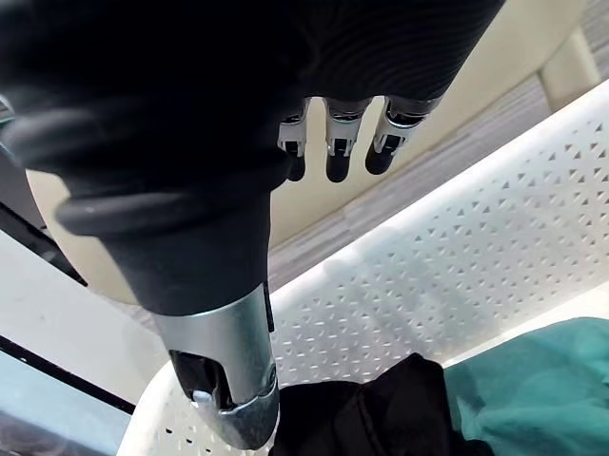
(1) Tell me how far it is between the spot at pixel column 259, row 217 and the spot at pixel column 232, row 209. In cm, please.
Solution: 0.7 cm
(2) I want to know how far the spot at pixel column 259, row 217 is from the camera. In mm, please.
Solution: 53 mm
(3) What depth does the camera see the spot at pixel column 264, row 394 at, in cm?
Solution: 7.3 cm
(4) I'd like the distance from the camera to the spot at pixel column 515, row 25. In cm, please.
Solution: 12.8 cm
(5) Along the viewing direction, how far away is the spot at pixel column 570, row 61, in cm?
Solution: 13.1 cm
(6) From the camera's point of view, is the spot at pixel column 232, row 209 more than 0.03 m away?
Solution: yes
